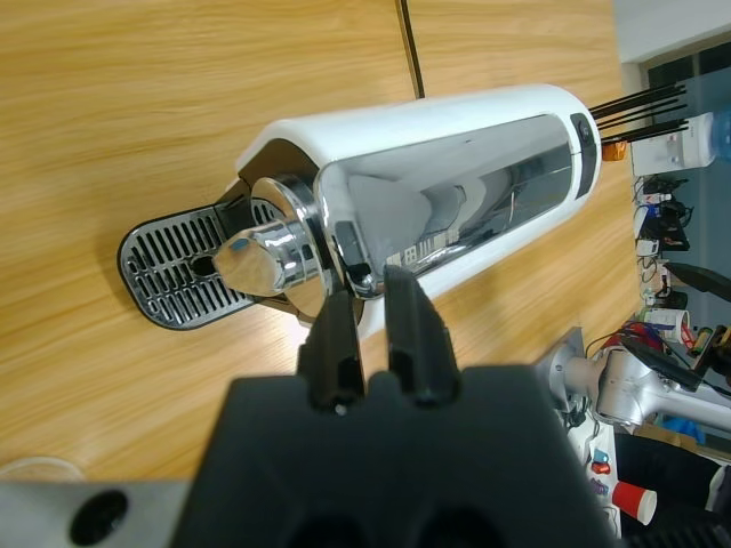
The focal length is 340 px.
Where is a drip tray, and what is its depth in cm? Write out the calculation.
Location: (174, 282)
Edges: (157, 219), (203, 324)
Span in pixels = sqrt((203 - 157)^2 + (324 - 219)^2) = 115 px
True span: about 8.3 cm
Distance from the camera = focal length * true span / span in pixels = 340 * 8.3 / 115 = 24.5 cm
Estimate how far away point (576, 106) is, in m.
0.20
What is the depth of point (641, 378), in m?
0.50
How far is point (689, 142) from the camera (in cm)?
165.8
